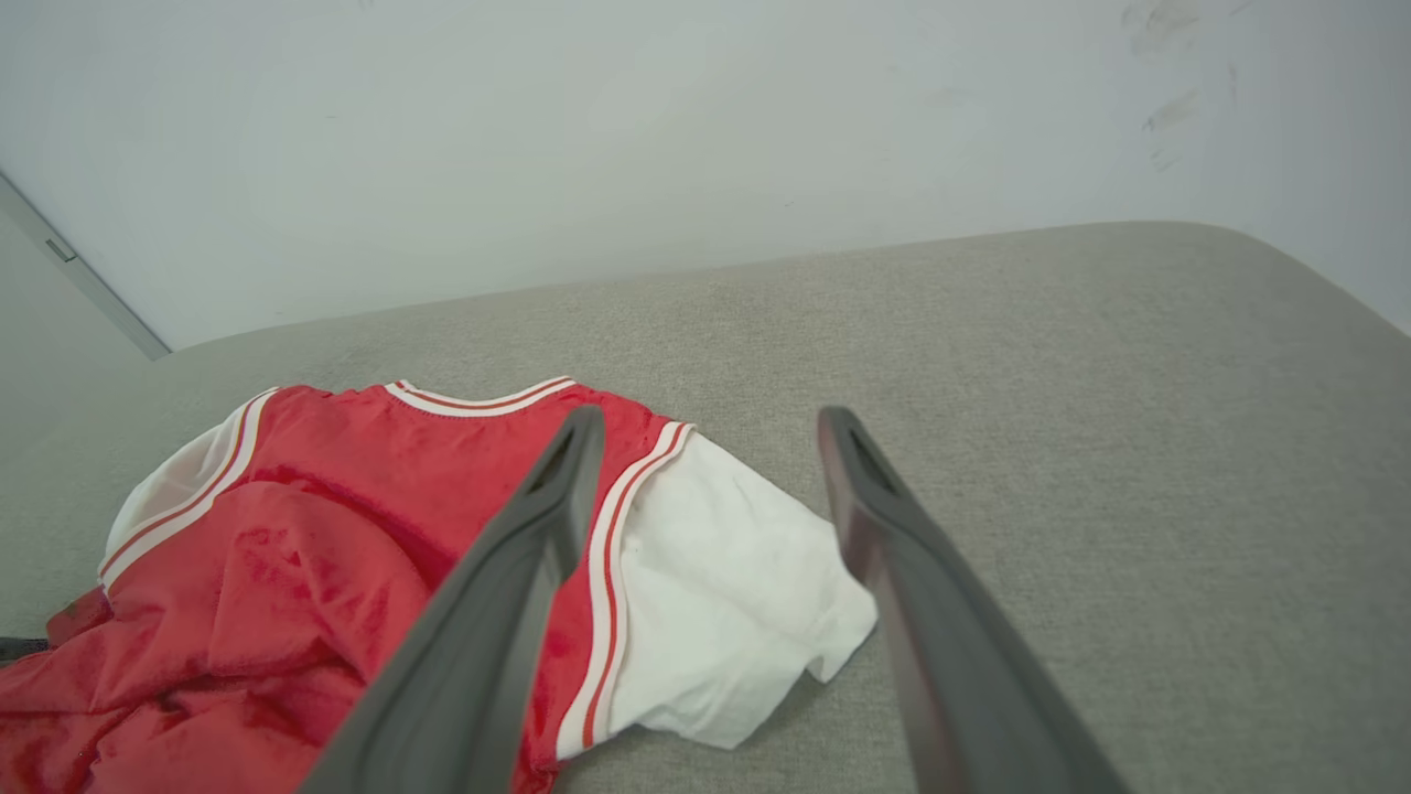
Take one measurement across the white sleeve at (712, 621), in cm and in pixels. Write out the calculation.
Actual size ≈ 10.6 cm
Edge pixels: (640, 724), (796, 502)
Apparent size = √((796 - 640)² + (724 - 502)²) = 271 px
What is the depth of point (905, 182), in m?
0.570
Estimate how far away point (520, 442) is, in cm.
30.2
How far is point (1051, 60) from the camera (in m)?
0.485
